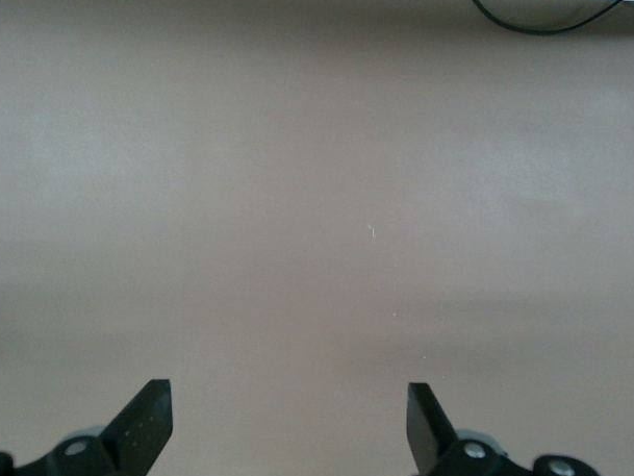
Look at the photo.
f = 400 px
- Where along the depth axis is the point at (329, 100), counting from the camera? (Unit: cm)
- 55.5 cm
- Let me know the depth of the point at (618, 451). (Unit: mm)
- 607 mm
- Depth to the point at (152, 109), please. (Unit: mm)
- 542 mm
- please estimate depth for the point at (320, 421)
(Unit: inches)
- 22.7 in
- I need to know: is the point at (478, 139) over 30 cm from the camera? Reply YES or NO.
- YES
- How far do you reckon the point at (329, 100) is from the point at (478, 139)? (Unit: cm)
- 21.8 cm
